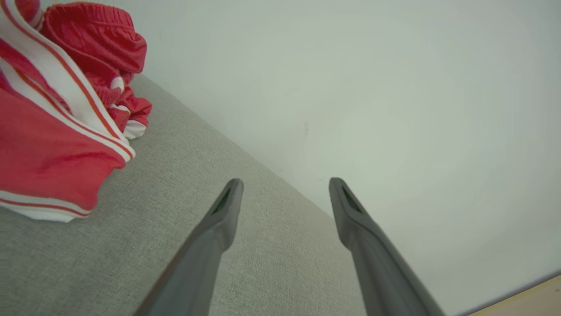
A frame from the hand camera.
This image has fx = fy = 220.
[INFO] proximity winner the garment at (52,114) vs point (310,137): The garment at (52,114)
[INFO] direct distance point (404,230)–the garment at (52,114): 96 cm
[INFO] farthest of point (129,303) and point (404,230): Point (404,230)
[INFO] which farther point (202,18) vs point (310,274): Point (202,18)
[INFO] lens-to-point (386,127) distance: 59 cm
